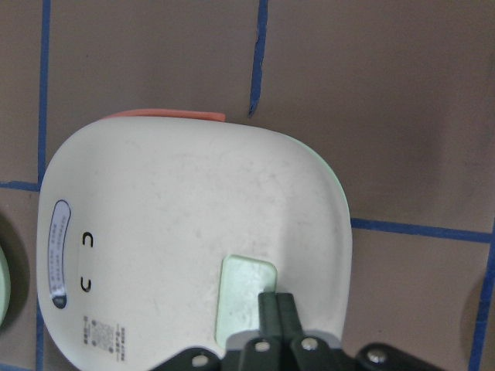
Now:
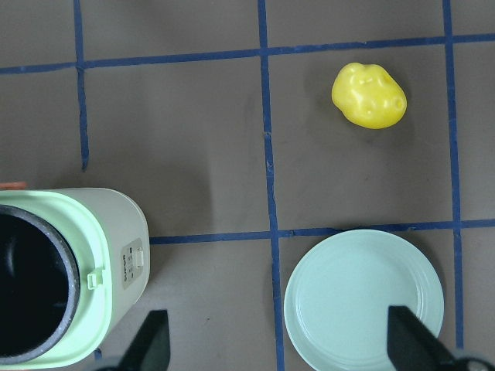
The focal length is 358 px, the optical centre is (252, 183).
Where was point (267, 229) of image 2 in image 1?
[489, 230]
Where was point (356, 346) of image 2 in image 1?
out of view
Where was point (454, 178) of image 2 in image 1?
out of view
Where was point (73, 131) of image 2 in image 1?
[245, 62]
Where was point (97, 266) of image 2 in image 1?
hidden
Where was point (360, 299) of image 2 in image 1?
out of view
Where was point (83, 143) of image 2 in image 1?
[255, 79]
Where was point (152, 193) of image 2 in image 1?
[336, 158]
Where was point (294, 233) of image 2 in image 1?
out of view
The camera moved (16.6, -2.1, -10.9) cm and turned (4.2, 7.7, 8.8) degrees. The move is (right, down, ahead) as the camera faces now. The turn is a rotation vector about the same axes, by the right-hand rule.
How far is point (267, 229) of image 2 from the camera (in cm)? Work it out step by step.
In image 1: (489, 230)
Lens distortion: small
Corrected for the turn = (489, 230) rotated by (-4.2, -7.7, -8.8) degrees = (433, 221)
Disparity in x = 433 − 267 = 166 px
Pixels from centre = 433 − 252 = 181 px
Depth = (focal length × move right − pixels from centre × move ahead) ÷ disparity = (358 × 16.6 − 181 × (-10.9)) ÷ 166 = (5942.8 − (-1972.9)) ÷ 166 = 7915.7 ÷ 166 = 47.7 cm
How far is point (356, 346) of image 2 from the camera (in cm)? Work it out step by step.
In image 1: out of view, so can't triangulate
Depth ≈ 47.4 cm
